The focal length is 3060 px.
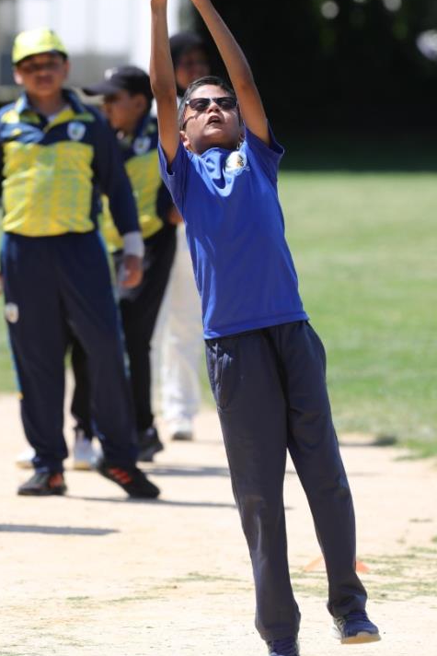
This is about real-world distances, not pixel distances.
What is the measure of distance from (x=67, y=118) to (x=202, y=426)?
5694 mm

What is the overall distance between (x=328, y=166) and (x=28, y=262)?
43.5 meters

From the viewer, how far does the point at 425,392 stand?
22.5 m

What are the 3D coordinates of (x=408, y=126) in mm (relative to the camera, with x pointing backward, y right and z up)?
(-74275, 4625, 4882)

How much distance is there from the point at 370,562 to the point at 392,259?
23643 millimetres

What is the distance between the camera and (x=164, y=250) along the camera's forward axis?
1816cm

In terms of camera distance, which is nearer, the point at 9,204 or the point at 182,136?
the point at 182,136

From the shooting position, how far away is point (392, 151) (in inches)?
2563

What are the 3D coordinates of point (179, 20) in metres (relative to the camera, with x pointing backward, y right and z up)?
(-70.84, -0.90, 7.11)

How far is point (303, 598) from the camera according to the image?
12231 mm

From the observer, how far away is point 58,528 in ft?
48.1

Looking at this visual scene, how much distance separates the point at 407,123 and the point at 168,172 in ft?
212

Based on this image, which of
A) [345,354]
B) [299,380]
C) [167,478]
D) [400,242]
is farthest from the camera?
[400,242]

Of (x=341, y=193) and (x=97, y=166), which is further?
(x=341, y=193)

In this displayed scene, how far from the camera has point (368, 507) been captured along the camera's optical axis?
52.5ft

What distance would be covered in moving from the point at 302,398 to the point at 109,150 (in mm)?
6274

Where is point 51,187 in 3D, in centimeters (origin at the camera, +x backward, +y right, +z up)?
(-1574, -86, 72)

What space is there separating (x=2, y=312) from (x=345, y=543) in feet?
65.8

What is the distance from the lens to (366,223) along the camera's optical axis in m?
43.4

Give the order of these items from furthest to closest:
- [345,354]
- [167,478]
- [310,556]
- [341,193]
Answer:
[341,193] → [345,354] → [167,478] → [310,556]

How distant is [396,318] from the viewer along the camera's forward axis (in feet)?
94.7

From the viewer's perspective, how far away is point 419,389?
74.7 feet

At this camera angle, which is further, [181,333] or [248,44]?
[248,44]
